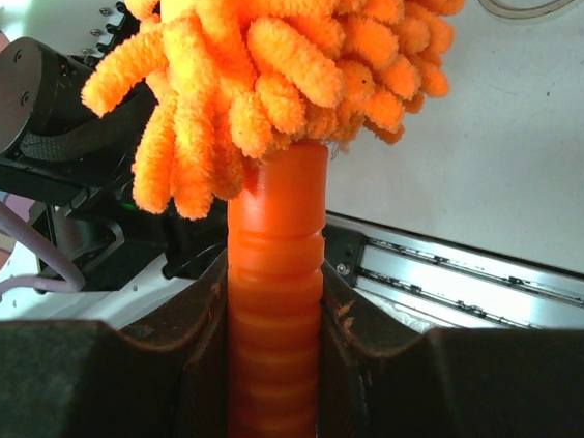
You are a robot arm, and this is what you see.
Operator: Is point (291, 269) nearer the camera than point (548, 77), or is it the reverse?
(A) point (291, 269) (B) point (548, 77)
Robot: (A) point (291, 269)
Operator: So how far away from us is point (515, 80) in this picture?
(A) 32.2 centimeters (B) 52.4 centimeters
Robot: (A) 32.2 centimeters
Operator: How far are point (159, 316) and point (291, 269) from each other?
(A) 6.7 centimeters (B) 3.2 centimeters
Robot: (B) 3.2 centimeters
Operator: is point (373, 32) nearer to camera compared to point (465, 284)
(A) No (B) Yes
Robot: (B) Yes
